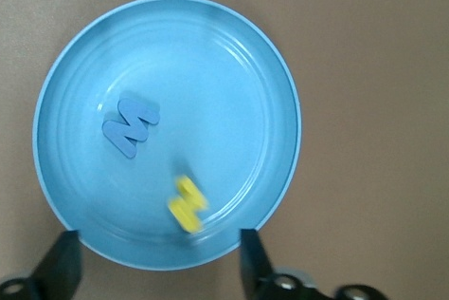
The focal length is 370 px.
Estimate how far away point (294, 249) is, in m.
0.326
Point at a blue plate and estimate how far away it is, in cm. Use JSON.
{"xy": [241, 96], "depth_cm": 29.5}
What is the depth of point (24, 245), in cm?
26.3
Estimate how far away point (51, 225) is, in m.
0.267
